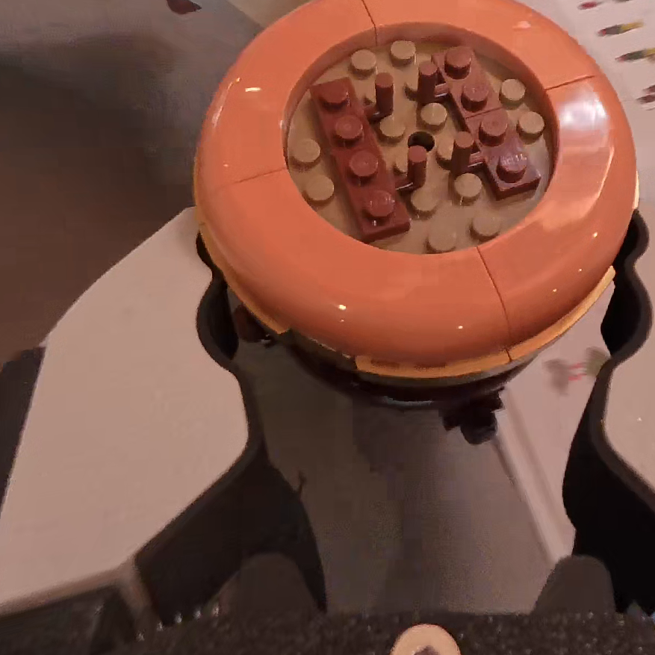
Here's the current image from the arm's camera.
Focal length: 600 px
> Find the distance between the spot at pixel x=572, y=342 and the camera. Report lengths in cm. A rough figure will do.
20 cm
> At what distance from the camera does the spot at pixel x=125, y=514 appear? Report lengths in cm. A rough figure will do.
7 cm
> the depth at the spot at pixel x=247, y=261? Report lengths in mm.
98 mm
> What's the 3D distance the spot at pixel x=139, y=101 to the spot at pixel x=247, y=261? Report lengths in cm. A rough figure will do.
18 cm
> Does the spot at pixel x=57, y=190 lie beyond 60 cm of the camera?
no
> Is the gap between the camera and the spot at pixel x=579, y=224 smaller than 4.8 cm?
no
